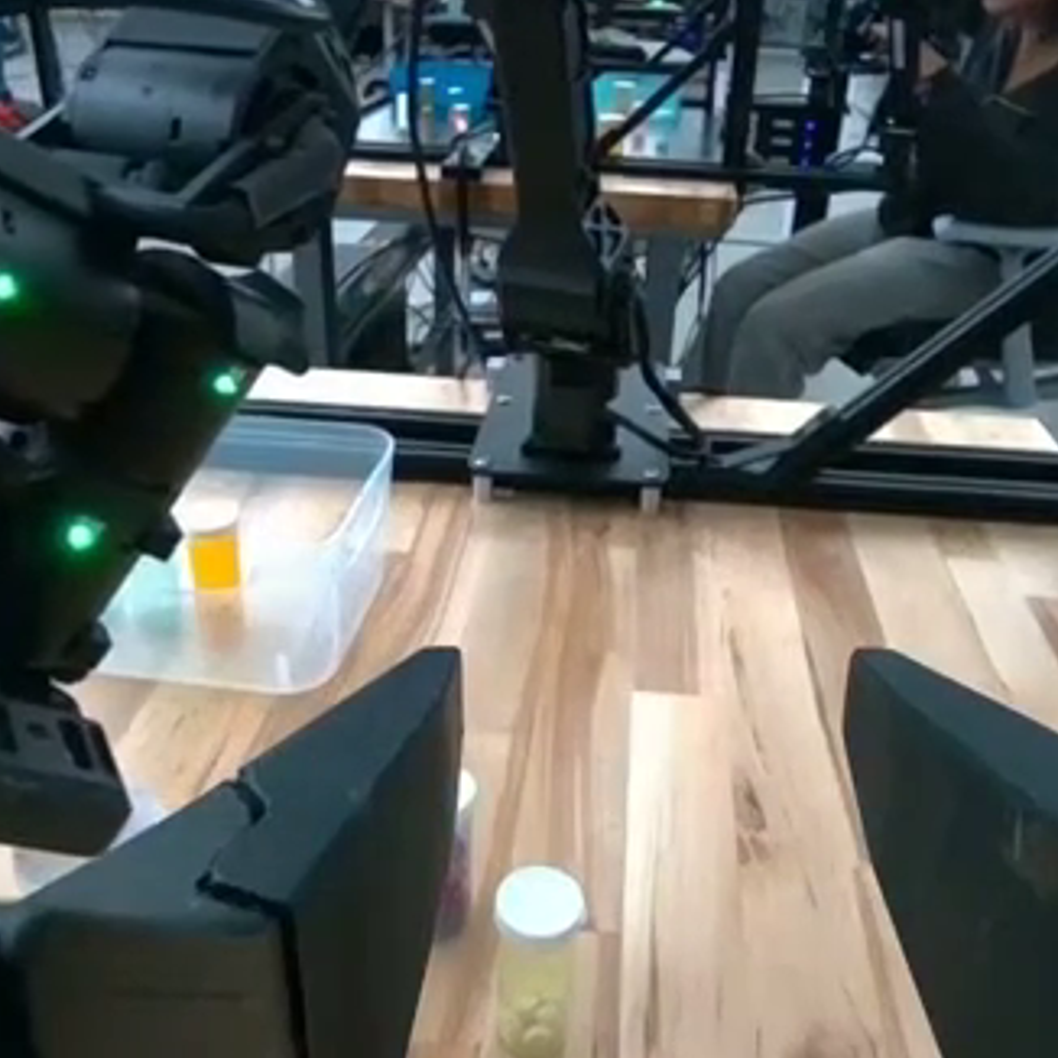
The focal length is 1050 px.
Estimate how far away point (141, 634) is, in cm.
51.0
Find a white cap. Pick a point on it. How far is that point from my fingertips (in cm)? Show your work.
Where the fingertips would meet: at (675, 701), depth ≈ 11.0 cm
White cap: at (540, 903), depth ≈ 31.7 cm
Ahead = object depth − fingertip depth = 31.7 − 11.0 = 20.7 cm
Right of the fingertips ≈ -2.2 cm
Down from the fingertips ≈ 9.8 cm
Straight-line distance = √(ahead² + right² + down²) = √(20.7² + (-2.2)² + 9.8²) = 23.0 cm
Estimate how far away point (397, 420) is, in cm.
75.0
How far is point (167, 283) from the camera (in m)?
0.27
